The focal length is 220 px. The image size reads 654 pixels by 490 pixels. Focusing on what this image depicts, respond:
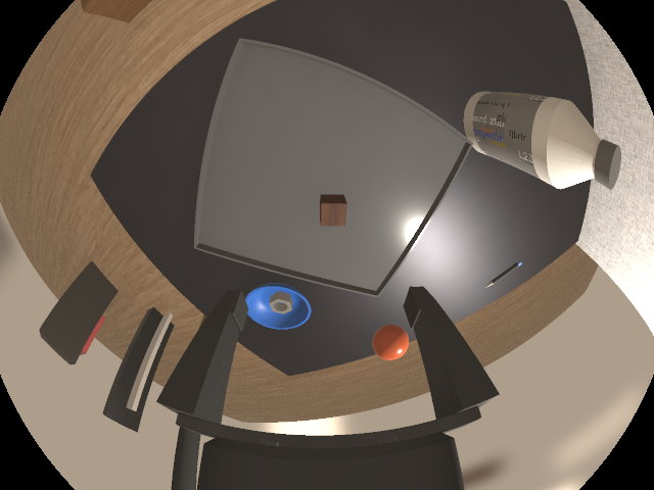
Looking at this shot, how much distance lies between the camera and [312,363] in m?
0.382

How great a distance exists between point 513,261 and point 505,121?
0.271m

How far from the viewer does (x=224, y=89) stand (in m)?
0.132

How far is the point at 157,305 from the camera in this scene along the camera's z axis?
56.17 inches

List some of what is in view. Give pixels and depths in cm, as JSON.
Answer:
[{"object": "bottle", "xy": [531, 142], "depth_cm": 9.1}, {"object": "pen", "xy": [504, 274], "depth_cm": 27.9}, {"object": "tray", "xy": [312, 150], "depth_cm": 17.4}, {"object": "bowl", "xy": [273, 319], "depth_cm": 27.5}, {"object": "ball", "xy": [390, 342], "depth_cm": 27.8}, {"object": "cube", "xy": [332, 209], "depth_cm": 18.2}]

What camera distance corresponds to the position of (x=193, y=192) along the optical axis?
18.7 centimetres

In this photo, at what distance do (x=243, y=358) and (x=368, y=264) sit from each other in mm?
2174

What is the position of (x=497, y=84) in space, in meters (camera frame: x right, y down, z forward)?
(0.178, -0.168, 0.134)

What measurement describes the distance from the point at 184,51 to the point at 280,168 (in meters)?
1.089

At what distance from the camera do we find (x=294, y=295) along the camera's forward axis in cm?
26.4

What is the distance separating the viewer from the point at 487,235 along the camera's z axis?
23.9 cm

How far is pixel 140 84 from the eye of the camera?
59.0cm

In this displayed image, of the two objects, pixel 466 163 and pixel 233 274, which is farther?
pixel 233 274

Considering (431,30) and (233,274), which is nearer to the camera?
(431,30)

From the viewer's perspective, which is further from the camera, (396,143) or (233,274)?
(233,274)

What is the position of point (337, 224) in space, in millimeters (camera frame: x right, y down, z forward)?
(9, -18, 190)

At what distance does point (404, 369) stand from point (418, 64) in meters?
2.846

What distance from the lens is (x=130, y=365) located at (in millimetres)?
967
